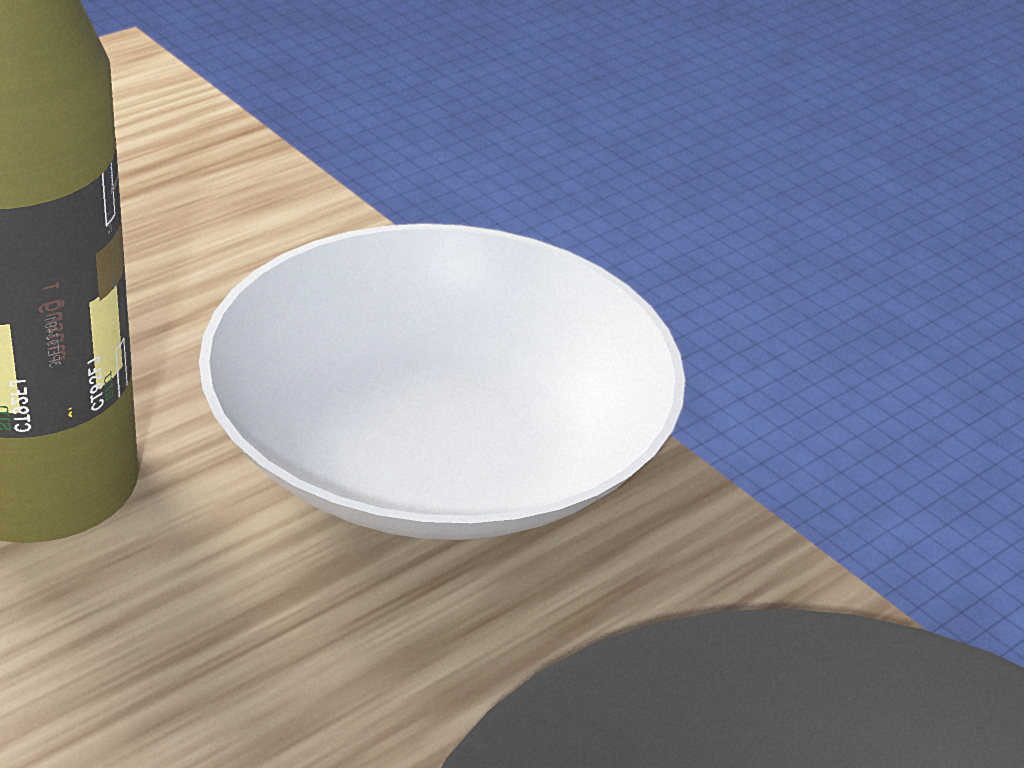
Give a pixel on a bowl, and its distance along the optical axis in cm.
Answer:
[441, 379], 58.7 cm

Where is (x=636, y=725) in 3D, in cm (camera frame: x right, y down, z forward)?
(3.2, 8.9, 46.5)

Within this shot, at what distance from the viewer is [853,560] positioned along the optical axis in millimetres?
1714

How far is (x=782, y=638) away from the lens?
0.485 meters

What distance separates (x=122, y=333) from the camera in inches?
19.78

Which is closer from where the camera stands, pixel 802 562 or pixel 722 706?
pixel 722 706

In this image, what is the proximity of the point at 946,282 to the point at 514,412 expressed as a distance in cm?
161.5

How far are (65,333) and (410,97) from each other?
6.243ft

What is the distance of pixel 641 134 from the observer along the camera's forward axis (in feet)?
7.603

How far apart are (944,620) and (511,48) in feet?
3.739

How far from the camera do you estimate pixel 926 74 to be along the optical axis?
2.510 metres

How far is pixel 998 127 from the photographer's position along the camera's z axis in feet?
7.895

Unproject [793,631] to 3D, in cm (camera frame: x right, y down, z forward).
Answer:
(7.7, 6.8, 48.6)

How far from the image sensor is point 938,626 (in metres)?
1.652

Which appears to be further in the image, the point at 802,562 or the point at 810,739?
the point at 802,562

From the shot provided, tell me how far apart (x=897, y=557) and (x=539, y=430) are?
1.218 m

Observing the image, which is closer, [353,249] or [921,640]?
[921,640]

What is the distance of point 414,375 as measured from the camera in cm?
58.7
